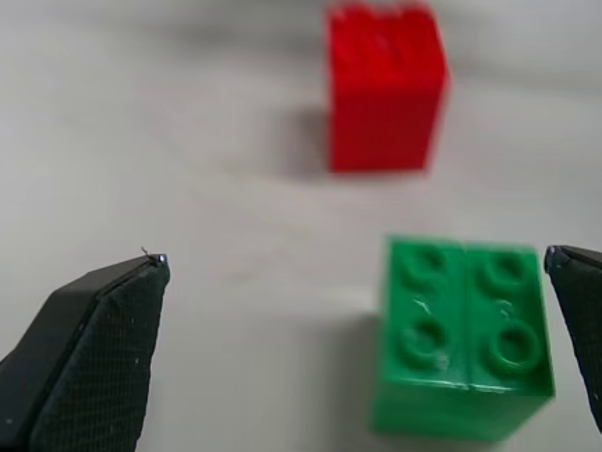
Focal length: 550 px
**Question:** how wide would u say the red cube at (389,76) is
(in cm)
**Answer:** 3.1 centimeters

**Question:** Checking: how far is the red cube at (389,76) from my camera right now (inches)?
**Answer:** 5.7 inches

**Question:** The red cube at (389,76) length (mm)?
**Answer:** 46 millimeters

